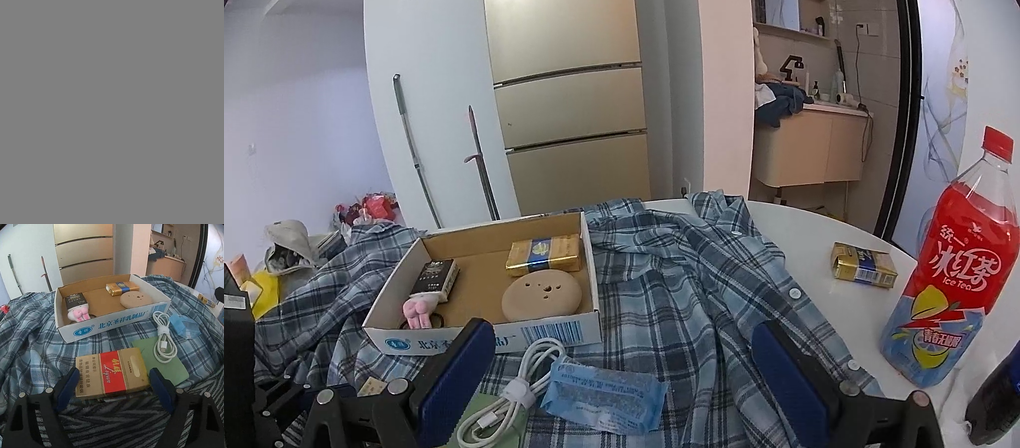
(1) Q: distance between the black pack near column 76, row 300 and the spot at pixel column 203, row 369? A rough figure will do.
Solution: Roughly 0.31 m in a straight line.
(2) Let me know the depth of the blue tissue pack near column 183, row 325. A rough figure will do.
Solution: 0.16 m from the camera.
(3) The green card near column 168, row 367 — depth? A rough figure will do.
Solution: Around 0.14 m.
